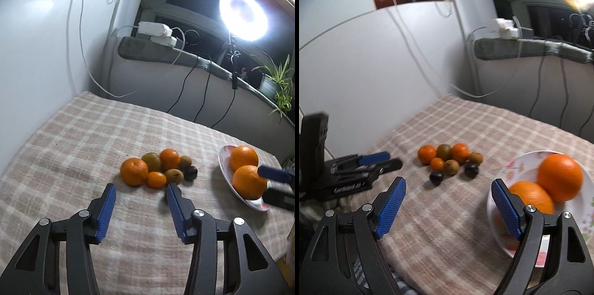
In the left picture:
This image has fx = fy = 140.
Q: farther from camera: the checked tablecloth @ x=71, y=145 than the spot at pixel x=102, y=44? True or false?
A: False
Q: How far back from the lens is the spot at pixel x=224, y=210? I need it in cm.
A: ~19 centimeters
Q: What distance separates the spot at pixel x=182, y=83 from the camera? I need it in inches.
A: ~18 inches
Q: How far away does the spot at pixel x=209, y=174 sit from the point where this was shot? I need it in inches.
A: ~10 inches
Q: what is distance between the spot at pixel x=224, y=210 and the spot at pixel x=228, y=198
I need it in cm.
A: ~3 centimeters
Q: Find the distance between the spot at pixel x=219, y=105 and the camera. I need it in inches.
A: ~19 inches
